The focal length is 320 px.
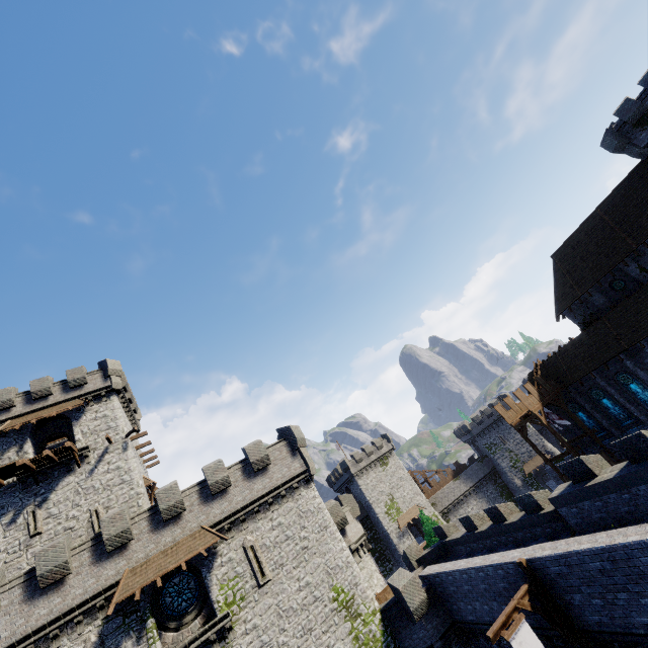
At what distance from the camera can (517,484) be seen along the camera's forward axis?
58.7 metres

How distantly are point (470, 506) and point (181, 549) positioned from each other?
56682mm

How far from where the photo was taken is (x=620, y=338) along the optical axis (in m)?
29.5

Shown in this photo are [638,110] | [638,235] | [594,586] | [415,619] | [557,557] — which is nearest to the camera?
[594,586]

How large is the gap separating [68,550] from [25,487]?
990 cm

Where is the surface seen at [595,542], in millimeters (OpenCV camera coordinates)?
(9675, 7766, 11531)

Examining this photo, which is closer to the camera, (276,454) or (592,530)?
(592,530)

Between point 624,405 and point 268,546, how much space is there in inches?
1342

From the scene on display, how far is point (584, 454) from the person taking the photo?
3288 centimetres

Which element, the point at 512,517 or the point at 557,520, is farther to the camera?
the point at 512,517

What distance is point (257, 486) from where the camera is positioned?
2252cm

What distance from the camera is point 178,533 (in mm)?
19859

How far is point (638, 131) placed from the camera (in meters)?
26.6

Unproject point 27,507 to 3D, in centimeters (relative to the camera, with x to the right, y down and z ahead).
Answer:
(-2142, 1329, 2344)

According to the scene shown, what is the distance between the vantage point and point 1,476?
23531 millimetres

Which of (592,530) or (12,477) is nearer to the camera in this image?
(592,530)

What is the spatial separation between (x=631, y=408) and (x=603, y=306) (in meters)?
9.83

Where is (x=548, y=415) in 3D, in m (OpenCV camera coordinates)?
(22.07, 9.02, 31.89)

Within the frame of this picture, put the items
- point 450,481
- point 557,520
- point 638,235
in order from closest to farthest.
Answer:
1. point 557,520
2. point 638,235
3. point 450,481

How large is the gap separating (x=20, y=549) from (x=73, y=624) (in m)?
9.23

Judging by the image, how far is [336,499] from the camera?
97.9 ft

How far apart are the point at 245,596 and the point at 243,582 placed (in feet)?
2.25

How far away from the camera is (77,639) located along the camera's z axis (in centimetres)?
1647
